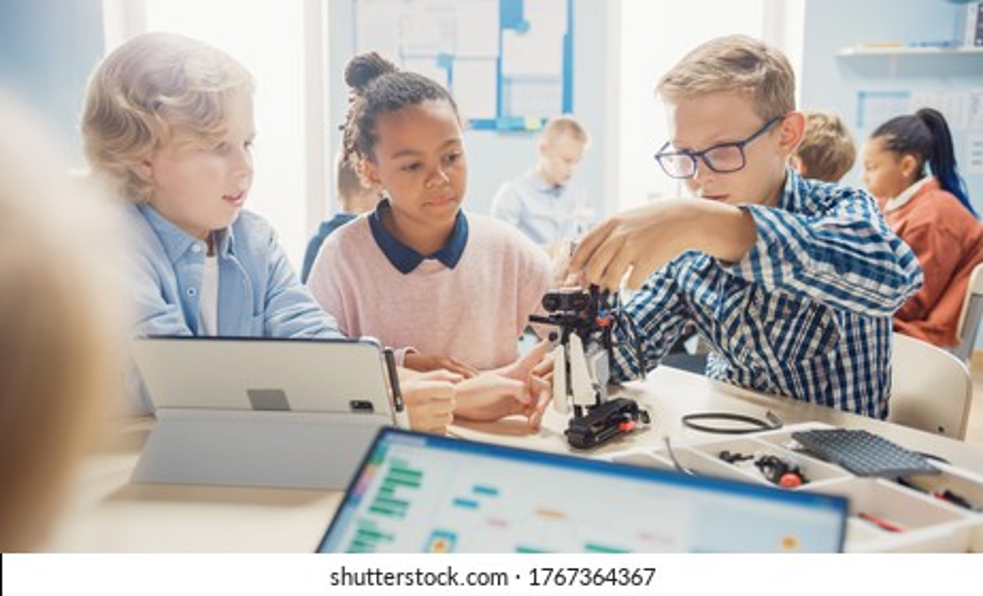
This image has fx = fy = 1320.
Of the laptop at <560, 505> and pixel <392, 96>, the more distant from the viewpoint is pixel <392, 96>.
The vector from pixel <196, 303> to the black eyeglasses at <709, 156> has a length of 0.6 m.
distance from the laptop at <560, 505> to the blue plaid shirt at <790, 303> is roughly 0.7 m
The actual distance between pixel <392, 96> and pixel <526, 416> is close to 0.4 m.
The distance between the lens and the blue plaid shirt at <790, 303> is 1.4 m.
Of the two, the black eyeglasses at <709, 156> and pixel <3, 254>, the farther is the black eyeglasses at <709, 156>.
